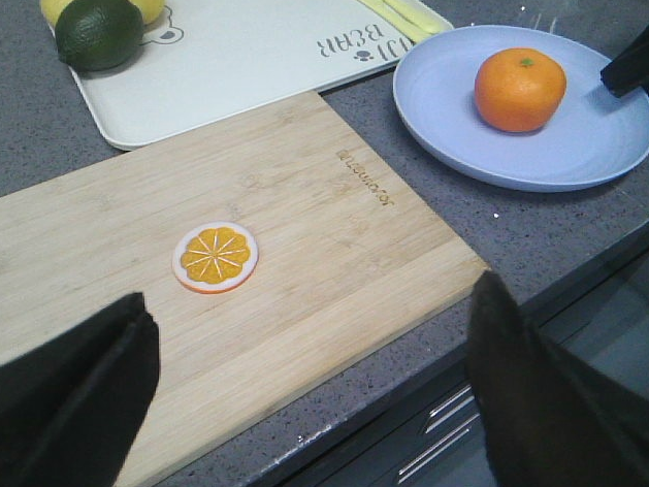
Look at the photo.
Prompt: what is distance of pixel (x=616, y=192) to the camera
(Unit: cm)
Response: 41.1 cm.

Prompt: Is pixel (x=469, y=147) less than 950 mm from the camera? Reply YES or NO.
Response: YES.

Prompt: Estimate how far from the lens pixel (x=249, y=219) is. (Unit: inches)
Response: 14.6 in.

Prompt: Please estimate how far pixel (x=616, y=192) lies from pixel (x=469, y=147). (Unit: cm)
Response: 12.0 cm.

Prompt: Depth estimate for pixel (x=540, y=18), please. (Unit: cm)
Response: 58.1 cm.

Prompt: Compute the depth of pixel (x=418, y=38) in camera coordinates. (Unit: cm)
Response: 53.5 cm.

